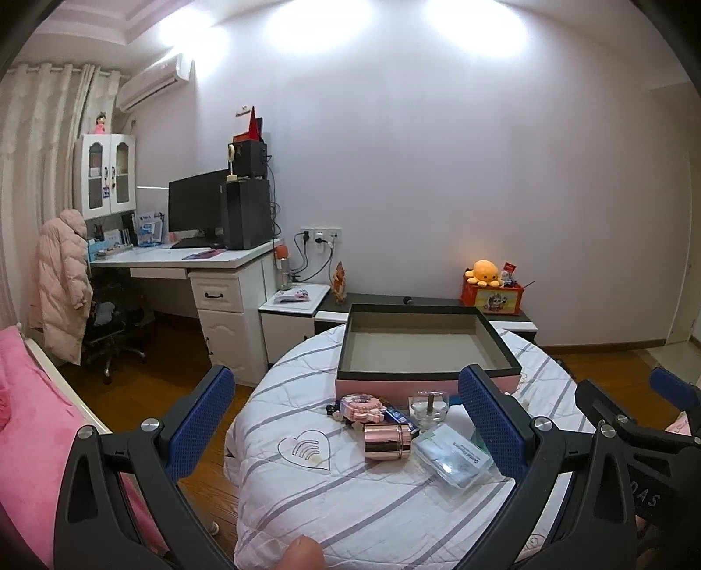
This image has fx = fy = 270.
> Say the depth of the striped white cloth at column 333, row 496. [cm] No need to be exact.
22 cm or so.
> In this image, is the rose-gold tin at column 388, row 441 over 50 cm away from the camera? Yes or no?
No
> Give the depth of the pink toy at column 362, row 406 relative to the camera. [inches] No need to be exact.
It's roughly 12 in from the lens.
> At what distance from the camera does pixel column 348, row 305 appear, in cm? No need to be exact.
It's roughly 147 cm from the lens.
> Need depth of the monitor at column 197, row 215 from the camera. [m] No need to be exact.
The depth is 1.49 m.
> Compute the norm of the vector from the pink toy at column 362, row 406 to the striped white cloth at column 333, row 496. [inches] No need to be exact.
roughly 5 in
